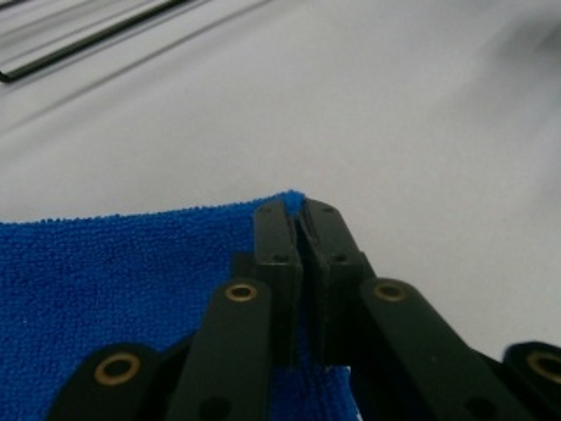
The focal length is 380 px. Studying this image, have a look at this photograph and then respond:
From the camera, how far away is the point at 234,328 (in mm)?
62

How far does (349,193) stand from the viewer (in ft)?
0.56

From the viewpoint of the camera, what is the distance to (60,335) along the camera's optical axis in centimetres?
10.5

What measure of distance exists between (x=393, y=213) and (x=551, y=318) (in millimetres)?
73

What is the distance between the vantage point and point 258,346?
5.9 cm

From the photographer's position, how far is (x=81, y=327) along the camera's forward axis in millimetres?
108

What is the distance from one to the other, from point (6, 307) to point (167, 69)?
0.13 metres

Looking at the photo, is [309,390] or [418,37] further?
[418,37]

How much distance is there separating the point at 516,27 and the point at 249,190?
22.3cm

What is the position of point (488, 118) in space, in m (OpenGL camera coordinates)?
(0.111, 0.049, -0.211)

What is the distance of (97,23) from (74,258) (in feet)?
0.47

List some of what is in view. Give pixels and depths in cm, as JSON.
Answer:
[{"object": "cloth", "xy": [14, 297], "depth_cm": 10.8}]

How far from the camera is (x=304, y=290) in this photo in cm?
9.0

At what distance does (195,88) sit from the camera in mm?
187

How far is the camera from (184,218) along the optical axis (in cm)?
13.7

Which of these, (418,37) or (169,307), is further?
(418,37)

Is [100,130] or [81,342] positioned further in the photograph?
[100,130]

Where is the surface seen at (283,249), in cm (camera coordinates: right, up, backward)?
(0.0, -0.9, -8.4)
